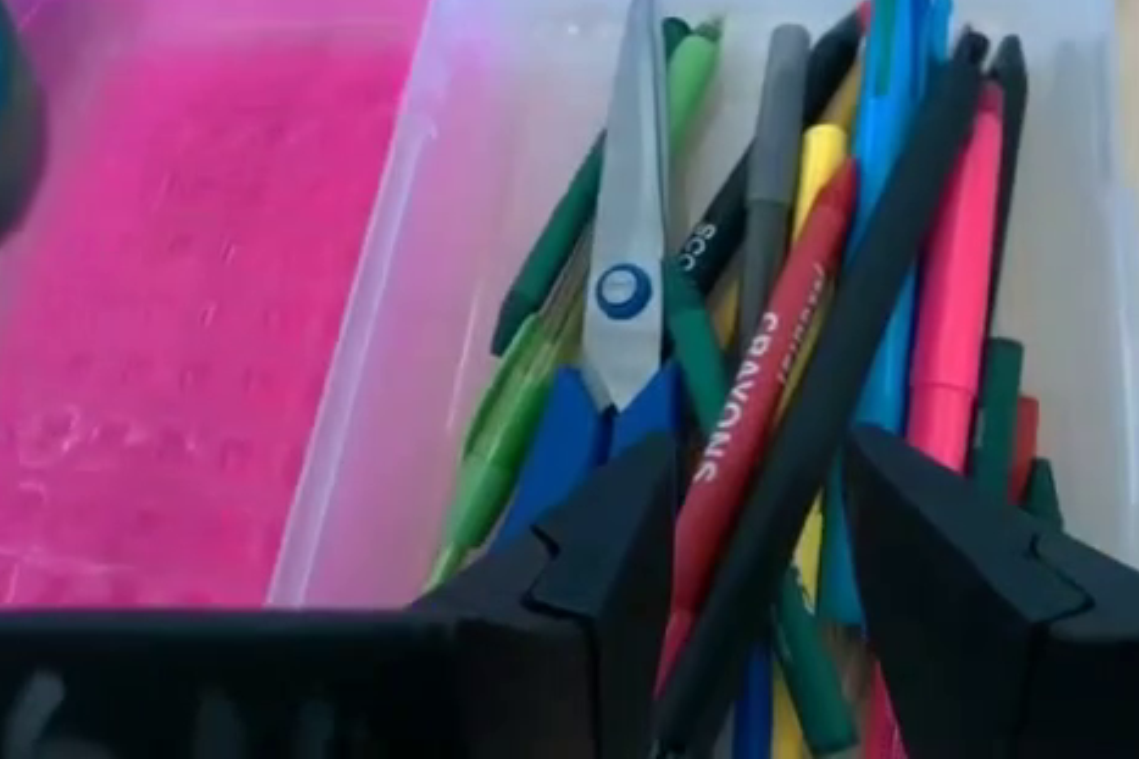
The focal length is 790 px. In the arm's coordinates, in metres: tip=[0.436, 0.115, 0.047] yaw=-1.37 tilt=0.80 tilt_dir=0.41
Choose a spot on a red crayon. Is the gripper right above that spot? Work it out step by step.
Red crayon: pixel (745, 408)
Spot straight below the gripper: (775, 490)
Gap right in the picture ≈ -0.004 m
Gap up in the picture ≈ 0.013 m
Picture right, in the arm's axes = (cos(yaw), sin(yaw)) = (cos(-1.37), sin(-1.37)) = (0.199, -0.980)
Picture up, in the arm's axes = (-sin(yaw), cos(yaw)) = (0.980, 0.199)
Move = gap right × picture right + gap up × picture up = -0.004 × (0.199, -0.980) + 0.013 × (0.980, 0.199) = (0.012, 0.007) m
New position = tip + move = (0.436, 0.115) + (0.012, 0.007) = (0.448, 0.122) m
Distance to move = √(0.012² + 0.007²) = 0.014 m
Lined up (within 0.02 m)? 0.014 < 0.02, so yes
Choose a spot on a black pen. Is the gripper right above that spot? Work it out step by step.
Black pen: pixel (906, 247)
Spot straight below the gripper: (775, 490)
Gap right in the picture ≈ 0.025 m
Gap up in the picture ≈ 0.041 m
Picture right, in the arm's axes = (cos(yaw), sin(yaw)) = (cos(-1.37), sin(-1.37)) = (0.199, -0.980)
Picture up, in the arm's axes = (-sin(yaw), cos(yaw)) = (0.980, 0.199)
Move = gap right × picture right + gap up × picture up = 0.025 × (0.199, -0.980) + 0.041 × (0.980, 0.199) = (0.045, -0.016) m
New position = tip + move = (0.436, 0.115) + (0.045, -0.016) = (0.481, 0.099) m
Distance to move = √(0.045² + (-0.016)²) = 0.048 m
Lined up (within 0.02 m)? 0.048 ≥ 0.02, so no
